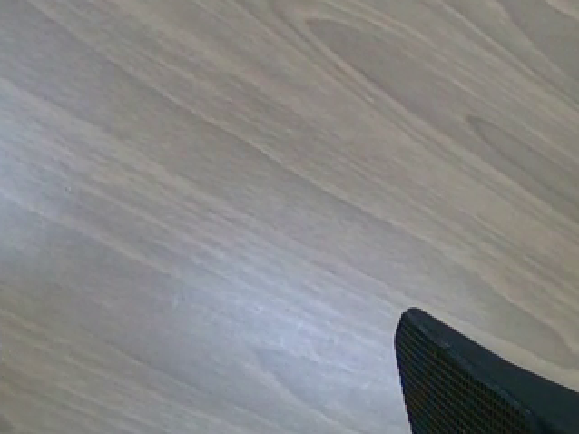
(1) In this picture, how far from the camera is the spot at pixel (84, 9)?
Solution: 28.4 cm.
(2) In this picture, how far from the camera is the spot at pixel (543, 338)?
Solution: 37.3 cm.
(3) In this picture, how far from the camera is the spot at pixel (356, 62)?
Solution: 33.6 cm.
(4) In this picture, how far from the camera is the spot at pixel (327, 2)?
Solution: 33.1 cm.
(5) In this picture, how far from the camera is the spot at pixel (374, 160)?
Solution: 33.7 cm.
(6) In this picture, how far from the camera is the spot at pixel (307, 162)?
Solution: 32.3 cm.
